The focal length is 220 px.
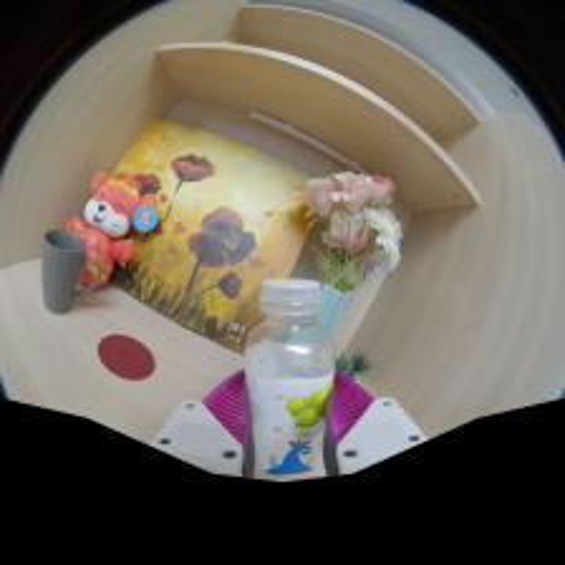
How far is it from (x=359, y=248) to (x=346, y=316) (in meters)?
0.237

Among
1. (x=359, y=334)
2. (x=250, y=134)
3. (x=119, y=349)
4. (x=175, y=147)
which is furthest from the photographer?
(x=359, y=334)

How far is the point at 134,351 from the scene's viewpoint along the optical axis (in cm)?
24.9

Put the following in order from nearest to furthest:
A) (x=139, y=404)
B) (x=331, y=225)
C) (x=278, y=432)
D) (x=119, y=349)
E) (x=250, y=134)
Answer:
(x=278, y=432)
(x=139, y=404)
(x=119, y=349)
(x=331, y=225)
(x=250, y=134)

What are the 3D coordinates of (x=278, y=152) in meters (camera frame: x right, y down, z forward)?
(-0.010, -0.309, 0.464)

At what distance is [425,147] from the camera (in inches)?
10.22

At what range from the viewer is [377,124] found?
283mm

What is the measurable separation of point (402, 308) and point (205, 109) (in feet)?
2.279

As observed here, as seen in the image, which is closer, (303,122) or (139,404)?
(139,404)

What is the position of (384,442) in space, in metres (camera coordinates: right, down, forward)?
(0.041, 0.064, 0.062)

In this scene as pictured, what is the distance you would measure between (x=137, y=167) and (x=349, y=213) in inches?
18.67

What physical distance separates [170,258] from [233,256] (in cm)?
12.7

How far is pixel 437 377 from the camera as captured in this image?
0.835ft

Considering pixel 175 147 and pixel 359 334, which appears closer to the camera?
pixel 175 147

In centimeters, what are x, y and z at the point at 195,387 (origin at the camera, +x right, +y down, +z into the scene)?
(-12.1, 14.6, 26.4)

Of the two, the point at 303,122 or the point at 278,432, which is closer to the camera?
the point at 278,432

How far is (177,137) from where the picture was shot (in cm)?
39.3

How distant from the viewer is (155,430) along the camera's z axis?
15.7 cm

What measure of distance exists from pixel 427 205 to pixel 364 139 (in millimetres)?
233

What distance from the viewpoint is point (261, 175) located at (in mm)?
428

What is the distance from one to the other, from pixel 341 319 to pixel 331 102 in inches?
19.57

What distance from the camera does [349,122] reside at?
318 millimetres

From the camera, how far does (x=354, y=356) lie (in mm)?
431
